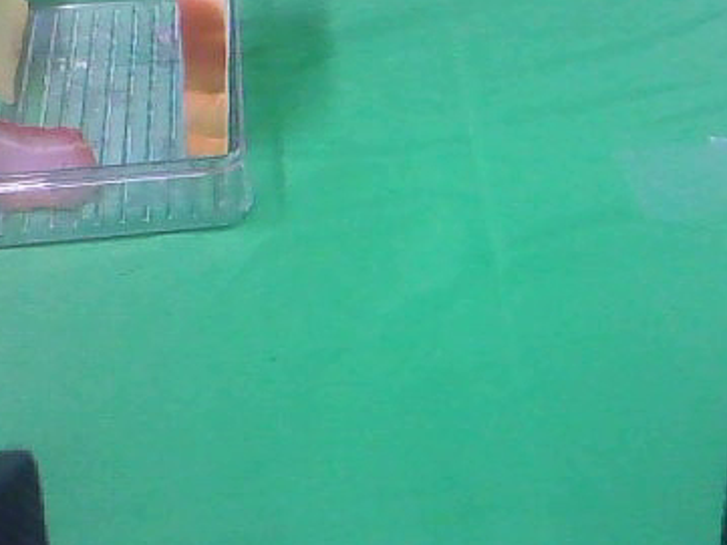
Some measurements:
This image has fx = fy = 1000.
Could you estimate how far point 627,254 is from the camera, in cm?
around 44.3 cm

Say the depth of point 355,3. Measure in cm.
around 55.7 cm

What is the depth value of point 693,421, in cm?
around 39.1 cm

Compute the depth of point 401,318 in camera coordinates. Measure in cm.
around 42.4 cm

Is point 204,334 nearer than 60 cm to the camera or not?
yes

Estimate depth: point 603,270. Measure in cm.
around 43.7 cm

Guess how far point 486,310 is from the lens. Measure in cm.
around 42.6 cm

